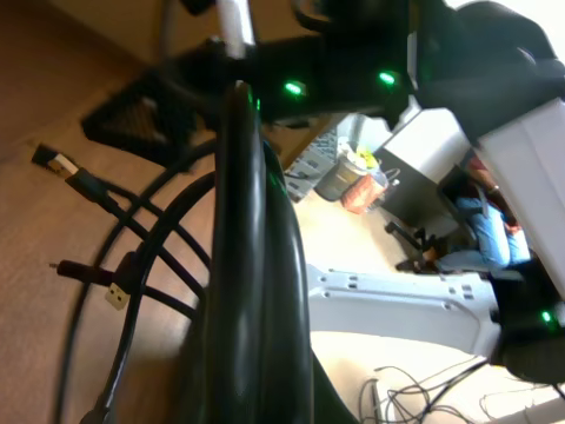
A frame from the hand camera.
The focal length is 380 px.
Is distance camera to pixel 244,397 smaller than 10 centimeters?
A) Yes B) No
A
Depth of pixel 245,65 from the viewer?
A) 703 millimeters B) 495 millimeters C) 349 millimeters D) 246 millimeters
D
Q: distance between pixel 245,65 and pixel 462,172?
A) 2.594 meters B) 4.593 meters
A
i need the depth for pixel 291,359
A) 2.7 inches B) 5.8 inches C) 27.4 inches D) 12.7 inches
A
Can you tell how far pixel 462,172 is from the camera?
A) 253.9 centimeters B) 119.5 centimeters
A
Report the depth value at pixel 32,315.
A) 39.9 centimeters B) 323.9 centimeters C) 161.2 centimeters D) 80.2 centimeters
A
